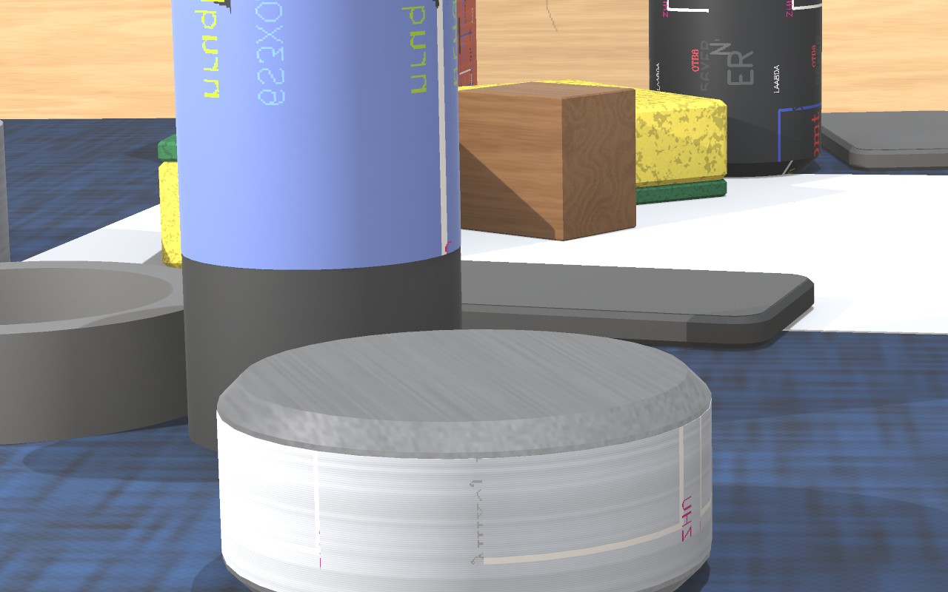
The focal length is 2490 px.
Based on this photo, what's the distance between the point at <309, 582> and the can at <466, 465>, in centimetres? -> 3.4
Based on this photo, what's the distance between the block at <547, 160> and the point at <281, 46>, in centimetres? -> 30.0
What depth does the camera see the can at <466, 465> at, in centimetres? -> 38.9
